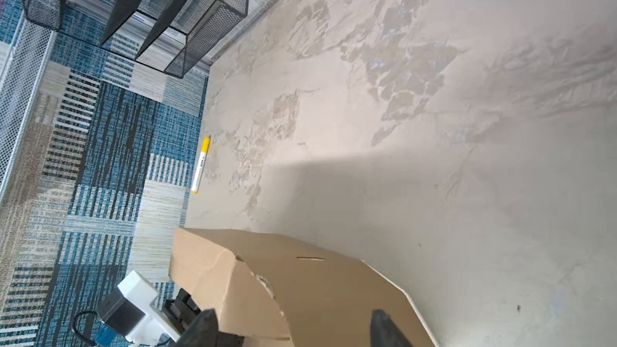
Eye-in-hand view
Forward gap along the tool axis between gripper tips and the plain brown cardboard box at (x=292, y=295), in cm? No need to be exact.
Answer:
Roughly 6 cm
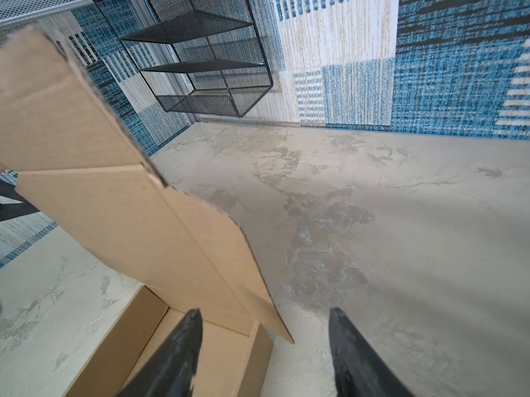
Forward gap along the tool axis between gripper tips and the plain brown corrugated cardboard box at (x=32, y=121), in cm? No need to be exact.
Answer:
Roughly 3 cm
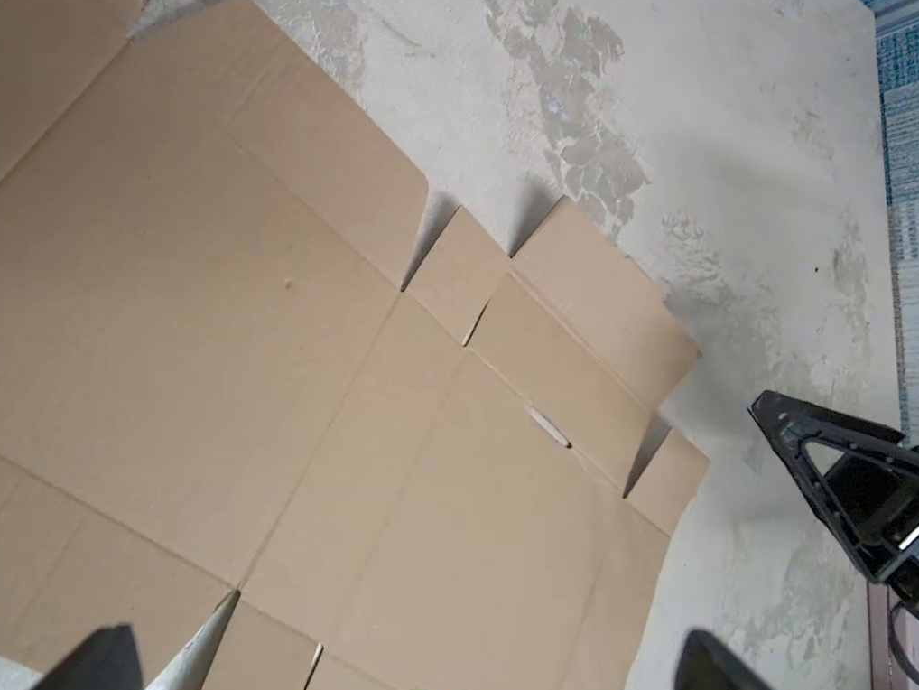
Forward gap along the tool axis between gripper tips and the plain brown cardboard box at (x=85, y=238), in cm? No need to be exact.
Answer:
Roughly 15 cm
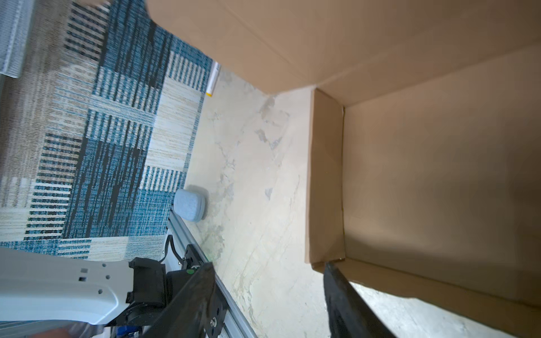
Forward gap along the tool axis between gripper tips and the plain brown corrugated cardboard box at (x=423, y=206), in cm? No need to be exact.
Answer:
Roughly 6 cm
